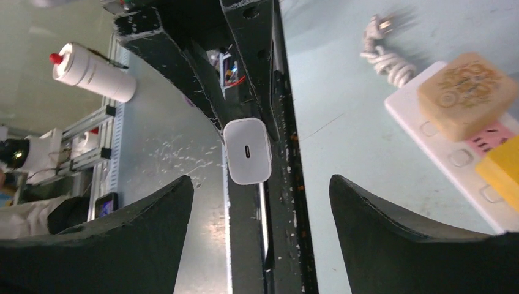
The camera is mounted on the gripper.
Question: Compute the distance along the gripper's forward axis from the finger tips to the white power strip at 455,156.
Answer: 0.083 meters.

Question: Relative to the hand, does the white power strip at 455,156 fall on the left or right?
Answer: Right.

